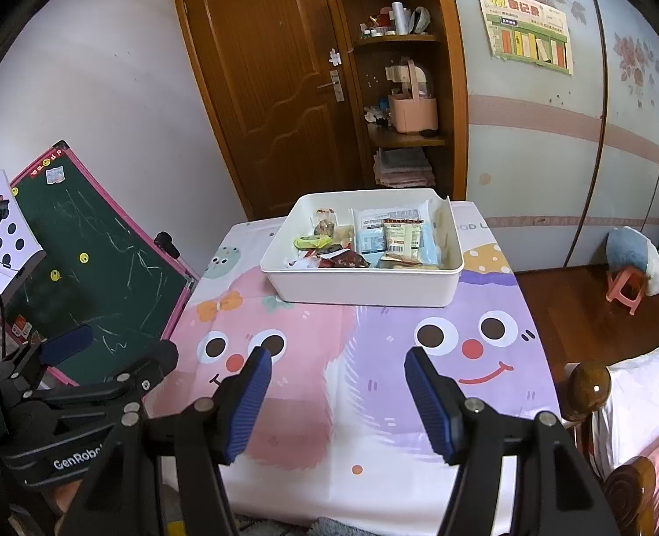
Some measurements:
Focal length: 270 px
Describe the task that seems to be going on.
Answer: The robot seems to be about to handle the packaged items in the container on the table, though the exact task isn't clear.
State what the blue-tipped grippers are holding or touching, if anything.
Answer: Nothing that can be seen
Work out how far the surface at (153, 198) is from the camera's viewpoint.
Answer: 0.993 m.
What is the Euclidean distance between the white plastic box at (364, 286) and the cartoon-face cloth at (381, 418)?
Answer: 0.188 m.
Going by depth from the camera, is the cartoon-face cloth at (381, 418) the nearer one relative to the white plastic box at (364, 286)? Reply YES or NO.
Answer: YES.
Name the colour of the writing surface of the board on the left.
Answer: The board's writing surface is dark green.
What's the range from the camera to the surface at (415, 339)?
Answer: 0.365 m.
